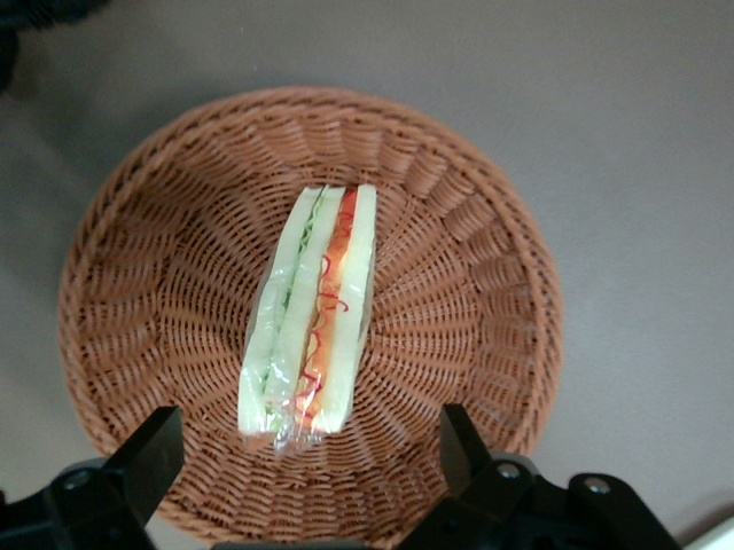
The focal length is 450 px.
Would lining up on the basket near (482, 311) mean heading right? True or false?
True.
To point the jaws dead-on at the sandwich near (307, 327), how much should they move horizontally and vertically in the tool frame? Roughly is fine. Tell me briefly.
The offset is 16 mm left and 25 mm up.
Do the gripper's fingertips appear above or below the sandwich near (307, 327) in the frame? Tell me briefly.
The gripper's fingertips appear below the sandwich near (307, 327) in the frame.
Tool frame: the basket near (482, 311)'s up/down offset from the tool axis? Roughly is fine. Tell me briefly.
Looks like 10 mm up.
